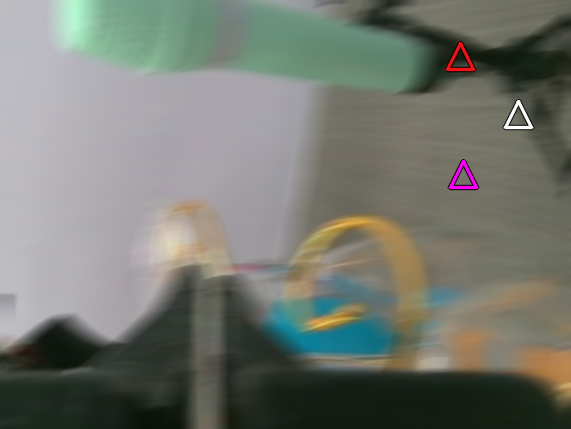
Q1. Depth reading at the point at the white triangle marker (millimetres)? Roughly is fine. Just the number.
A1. 494

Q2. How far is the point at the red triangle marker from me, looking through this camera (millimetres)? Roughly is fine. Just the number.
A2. 392

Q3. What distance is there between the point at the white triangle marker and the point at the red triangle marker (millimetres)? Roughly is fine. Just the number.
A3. 132

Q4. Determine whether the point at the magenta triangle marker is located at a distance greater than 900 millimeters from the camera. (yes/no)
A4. No.

